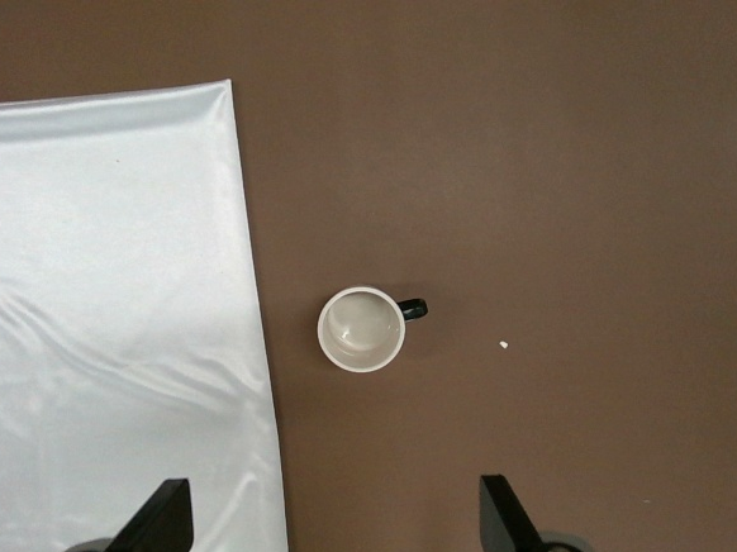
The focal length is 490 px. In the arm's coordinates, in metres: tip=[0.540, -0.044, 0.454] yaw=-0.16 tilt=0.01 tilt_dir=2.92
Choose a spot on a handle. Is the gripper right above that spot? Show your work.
Handle: at (414, 309)
Where the gripper would land: (360, 311)
Offset right in the picture ≈ 0.066 m
Offset up in the picture ≈ 0.007 m
Picture right, in the arm's axes = (cos(yaw), sin(yaw)) = (cos(-0.16), sin(-0.16)) = (0.987, -0.159)
Picture up, in the arm's axes = (-sin(yaw), cos(yaw)) = (0.159, 0.987)
Move = offset right × picture right + offset up × picture up = 0.066 × (0.987, -0.159) + 0.007 × (0.159, 0.987) = (0.066, -0.004) m
New position = tip + move = (0.540, -0.044) + (0.066, -0.004) = (0.606, -0.048) m
Length of the move = √(0.066² + (-0.004)²) = 0.066 m
Lined up (within 0.02 m)? 0.066 ≥ 0.02, so no
